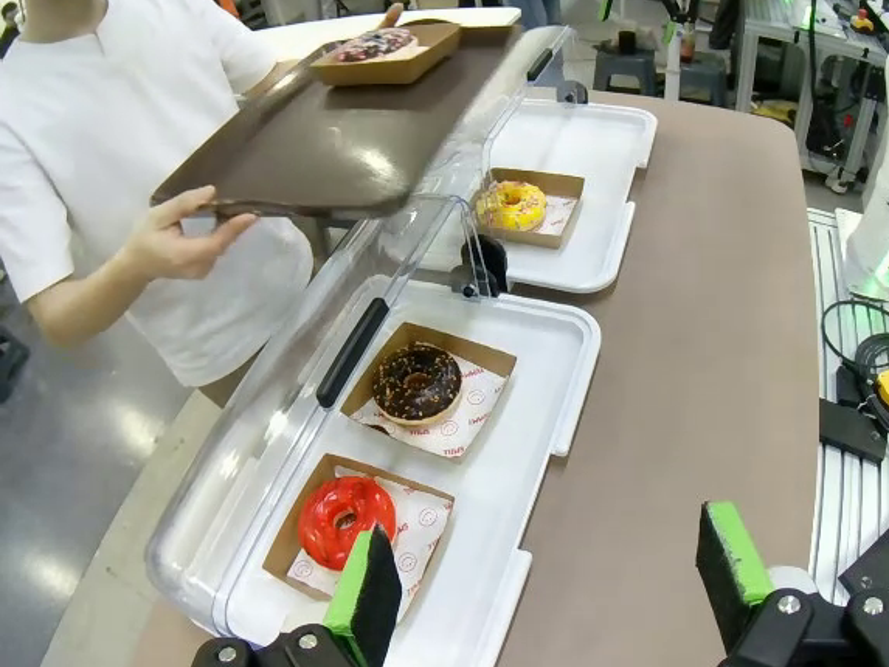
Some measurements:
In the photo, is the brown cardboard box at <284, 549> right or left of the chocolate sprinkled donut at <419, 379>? left
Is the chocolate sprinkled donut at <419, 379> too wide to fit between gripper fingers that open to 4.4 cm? yes
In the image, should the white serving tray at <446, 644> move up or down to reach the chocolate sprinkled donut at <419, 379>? up
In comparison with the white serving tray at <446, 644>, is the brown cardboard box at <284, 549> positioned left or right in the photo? left
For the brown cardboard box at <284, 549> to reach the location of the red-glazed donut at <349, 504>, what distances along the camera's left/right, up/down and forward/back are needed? right by 6 cm / up by 4 cm / forward by 1 cm
